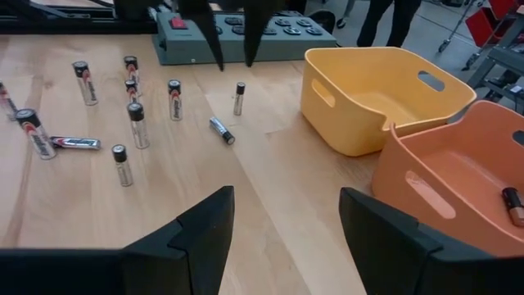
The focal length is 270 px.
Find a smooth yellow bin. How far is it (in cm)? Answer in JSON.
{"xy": [366, 91], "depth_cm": 43.2}
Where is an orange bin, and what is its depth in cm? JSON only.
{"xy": [448, 167], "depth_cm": 33.1}
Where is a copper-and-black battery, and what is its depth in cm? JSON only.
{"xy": [135, 109], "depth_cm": 24.3}
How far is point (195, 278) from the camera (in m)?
0.062
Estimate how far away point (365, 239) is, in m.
0.084
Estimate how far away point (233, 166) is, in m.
0.278
